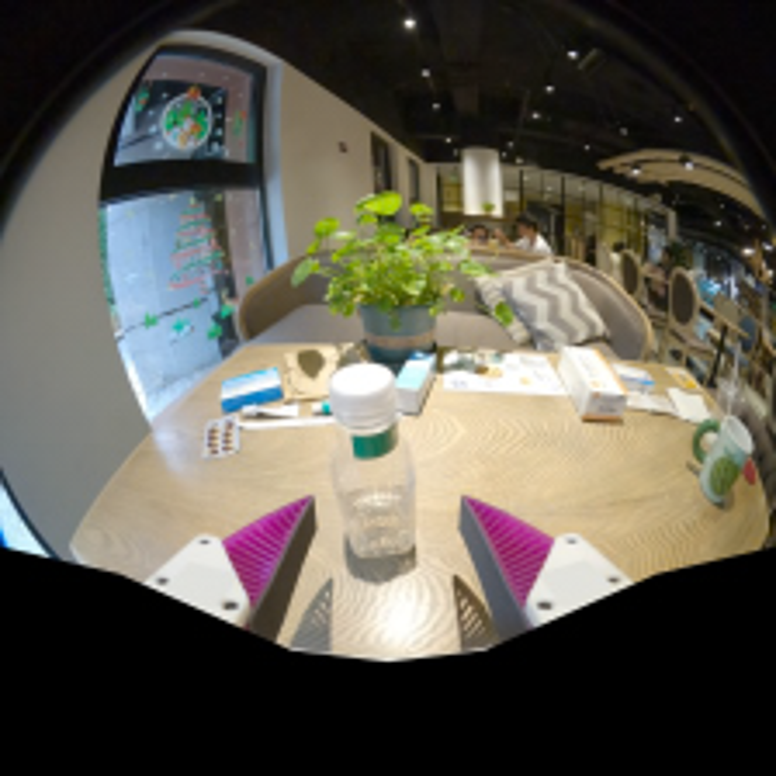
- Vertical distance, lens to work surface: 24.6cm
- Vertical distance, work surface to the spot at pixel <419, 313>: 10.3cm
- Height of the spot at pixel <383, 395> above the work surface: 15.5cm
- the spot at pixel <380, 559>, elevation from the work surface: 0.0cm
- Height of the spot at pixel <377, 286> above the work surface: 14.9cm
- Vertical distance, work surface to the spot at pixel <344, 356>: 3.4cm
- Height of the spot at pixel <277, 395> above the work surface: 1.5cm
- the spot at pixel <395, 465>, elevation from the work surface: 10.5cm
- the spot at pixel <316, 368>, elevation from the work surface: 3.2cm
